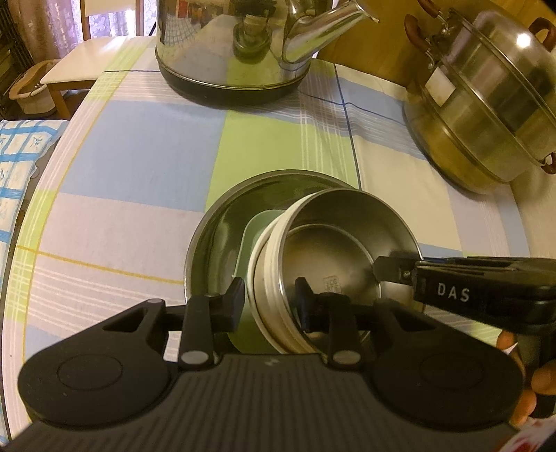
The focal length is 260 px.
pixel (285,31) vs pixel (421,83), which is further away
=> Pixel (421,83)
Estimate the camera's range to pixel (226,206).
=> 21.5 cm
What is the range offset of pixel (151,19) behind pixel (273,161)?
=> 60.9 cm
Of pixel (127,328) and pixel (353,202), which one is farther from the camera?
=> Pixel (353,202)
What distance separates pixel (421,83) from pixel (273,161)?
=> 27.0 cm
